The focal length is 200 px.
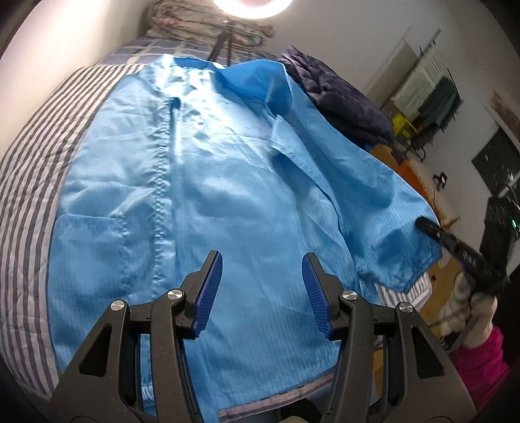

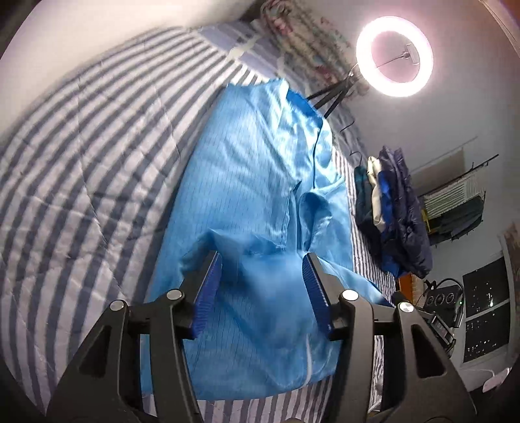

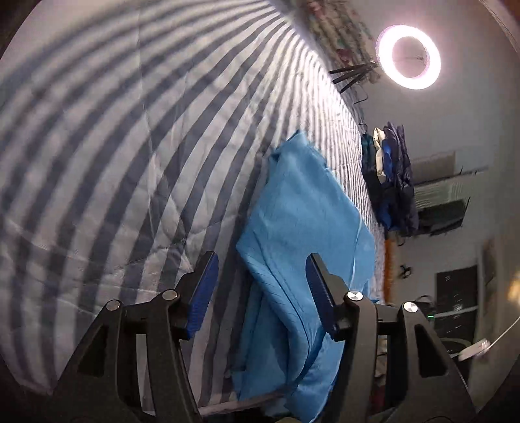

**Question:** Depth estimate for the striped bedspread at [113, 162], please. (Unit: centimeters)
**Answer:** 10.1

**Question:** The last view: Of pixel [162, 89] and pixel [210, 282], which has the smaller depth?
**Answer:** pixel [210, 282]

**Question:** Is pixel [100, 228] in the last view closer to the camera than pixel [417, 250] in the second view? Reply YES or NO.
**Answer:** YES

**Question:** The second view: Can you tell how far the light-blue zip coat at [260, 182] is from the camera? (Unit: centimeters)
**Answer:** 22.7

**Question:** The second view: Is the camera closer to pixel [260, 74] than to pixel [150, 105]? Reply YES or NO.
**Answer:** NO

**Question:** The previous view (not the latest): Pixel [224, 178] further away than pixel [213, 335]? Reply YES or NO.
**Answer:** YES

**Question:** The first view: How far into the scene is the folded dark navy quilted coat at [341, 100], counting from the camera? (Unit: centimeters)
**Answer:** 33.7

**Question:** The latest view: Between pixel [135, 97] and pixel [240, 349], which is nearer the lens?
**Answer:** pixel [135, 97]

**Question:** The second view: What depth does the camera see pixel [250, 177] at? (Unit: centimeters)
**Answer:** 22.1

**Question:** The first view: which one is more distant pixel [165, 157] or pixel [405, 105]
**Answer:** pixel [405, 105]

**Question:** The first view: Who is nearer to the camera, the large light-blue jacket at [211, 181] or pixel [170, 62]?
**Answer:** large light-blue jacket at [211, 181]

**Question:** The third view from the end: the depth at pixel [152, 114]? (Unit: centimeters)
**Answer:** 28.3

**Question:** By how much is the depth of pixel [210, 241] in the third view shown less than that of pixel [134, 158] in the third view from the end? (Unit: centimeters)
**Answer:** 7.4

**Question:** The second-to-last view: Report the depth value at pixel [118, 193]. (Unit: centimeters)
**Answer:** 14.1

